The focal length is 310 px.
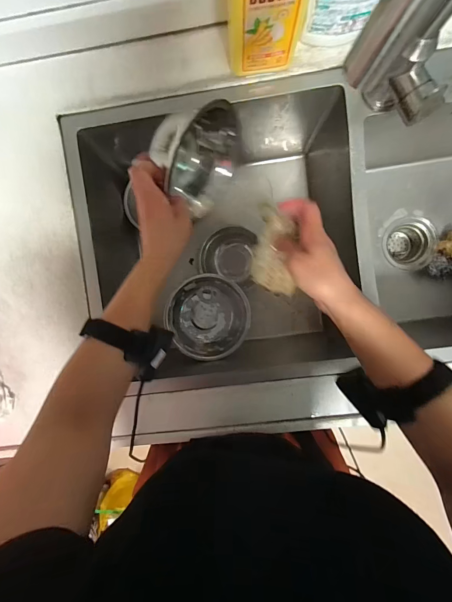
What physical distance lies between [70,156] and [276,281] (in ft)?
1.193

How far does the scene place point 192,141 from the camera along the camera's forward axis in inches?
17.08

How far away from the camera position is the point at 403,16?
0.480ft

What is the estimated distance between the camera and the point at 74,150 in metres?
0.467

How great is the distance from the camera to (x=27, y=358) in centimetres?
48.2

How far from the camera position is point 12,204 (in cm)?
46.8

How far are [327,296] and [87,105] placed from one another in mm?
438

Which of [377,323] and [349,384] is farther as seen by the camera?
[349,384]

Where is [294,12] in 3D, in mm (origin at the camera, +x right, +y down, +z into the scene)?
(73, -311, 352)

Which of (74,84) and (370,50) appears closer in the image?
(370,50)

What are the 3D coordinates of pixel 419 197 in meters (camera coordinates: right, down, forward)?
(0.394, -0.209, 0.663)

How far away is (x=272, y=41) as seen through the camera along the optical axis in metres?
0.387

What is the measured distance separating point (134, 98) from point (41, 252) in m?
0.265

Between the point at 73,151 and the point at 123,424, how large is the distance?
1.394 feet

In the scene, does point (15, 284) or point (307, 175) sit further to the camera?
point (307, 175)

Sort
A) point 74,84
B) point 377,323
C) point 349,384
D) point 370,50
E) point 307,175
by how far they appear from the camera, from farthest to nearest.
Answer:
point 307,175
point 74,84
point 349,384
point 377,323
point 370,50

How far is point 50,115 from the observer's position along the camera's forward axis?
464mm

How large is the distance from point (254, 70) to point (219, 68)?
0.067m

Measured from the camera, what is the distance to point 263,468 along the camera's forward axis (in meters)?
0.391

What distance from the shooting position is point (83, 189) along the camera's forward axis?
1.547 feet

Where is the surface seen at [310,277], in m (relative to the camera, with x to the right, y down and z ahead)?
(0.086, -0.023, 0.326)

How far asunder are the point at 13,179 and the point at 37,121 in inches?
3.70

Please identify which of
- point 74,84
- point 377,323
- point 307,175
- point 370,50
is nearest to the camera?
point 370,50
